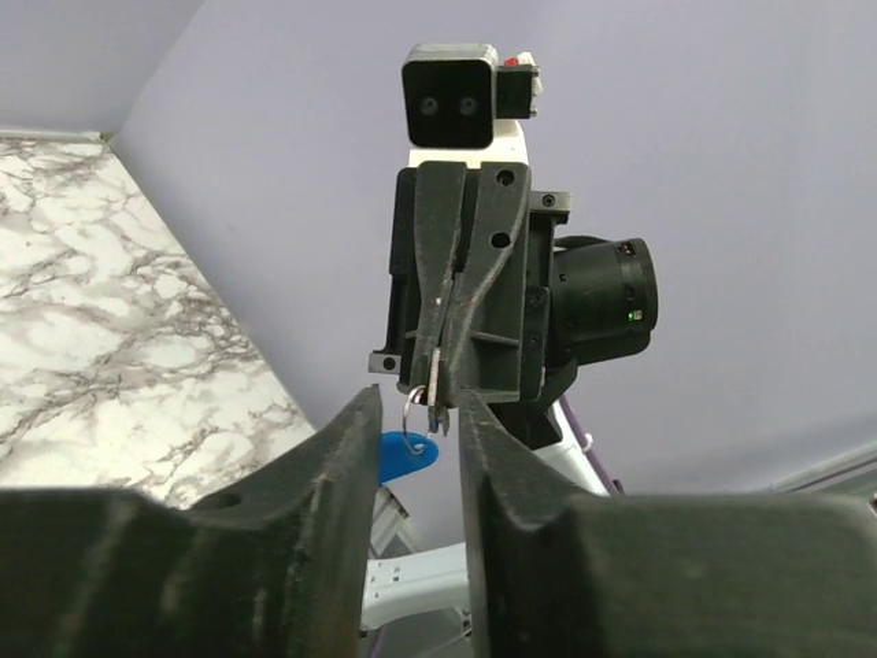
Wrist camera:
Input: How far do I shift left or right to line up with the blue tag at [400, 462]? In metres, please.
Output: Estimate: 0.006 metres left.
